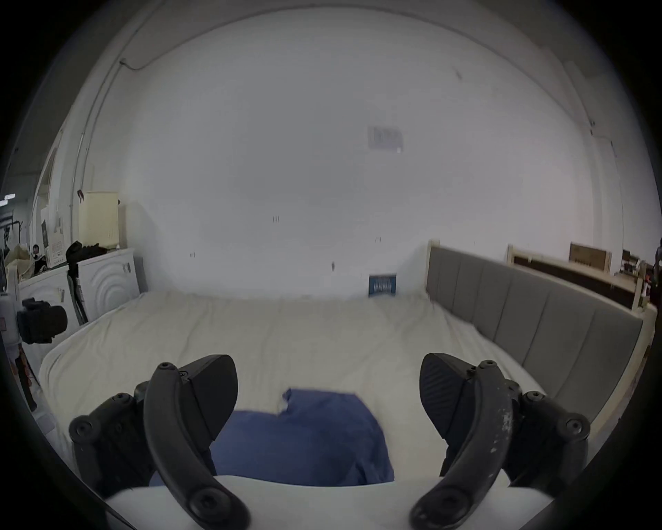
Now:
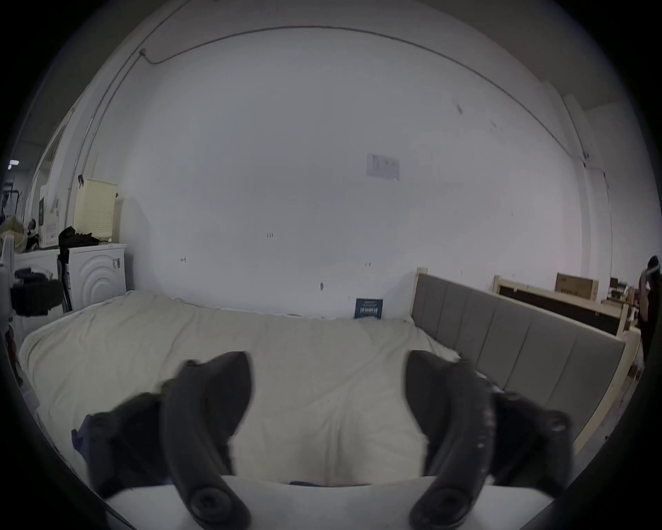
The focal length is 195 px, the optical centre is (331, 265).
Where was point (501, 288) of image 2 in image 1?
[515, 258]
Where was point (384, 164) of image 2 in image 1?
[385, 136]
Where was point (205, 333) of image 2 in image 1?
[219, 325]
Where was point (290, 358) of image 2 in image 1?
[305, 342]
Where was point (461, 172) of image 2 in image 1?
[466, 140]
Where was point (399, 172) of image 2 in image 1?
[401, 144]
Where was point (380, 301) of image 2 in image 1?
[393, 277]
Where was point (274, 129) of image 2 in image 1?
[268, 113]
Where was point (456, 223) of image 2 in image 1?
[465, 193]
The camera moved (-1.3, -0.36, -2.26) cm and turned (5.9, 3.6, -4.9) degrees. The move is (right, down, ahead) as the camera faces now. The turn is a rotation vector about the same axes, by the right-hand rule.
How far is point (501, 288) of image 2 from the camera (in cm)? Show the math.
Same point in image 1: (515, 258)
Lens distortion: too large to triangulate
Estimated depth ~ 124.1 cm
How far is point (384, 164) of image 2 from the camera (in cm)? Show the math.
Same point in image 1: (385, 136)
Lens distortion: too large to triangulate
Estimated depth ~ 114.6 cm
